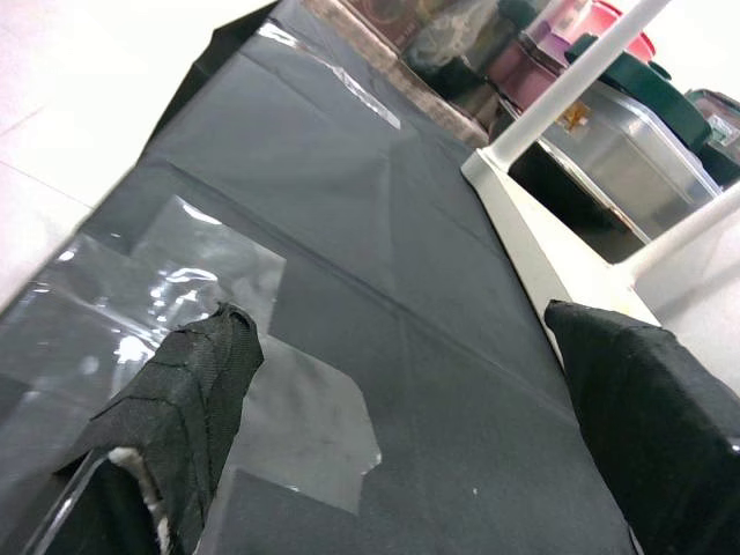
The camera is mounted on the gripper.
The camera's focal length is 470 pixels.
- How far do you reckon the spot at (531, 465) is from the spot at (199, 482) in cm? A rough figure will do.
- 21 centimetres
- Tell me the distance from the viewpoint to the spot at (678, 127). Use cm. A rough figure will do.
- 82 centimetres
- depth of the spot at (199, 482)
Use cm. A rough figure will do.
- 7 centimetres
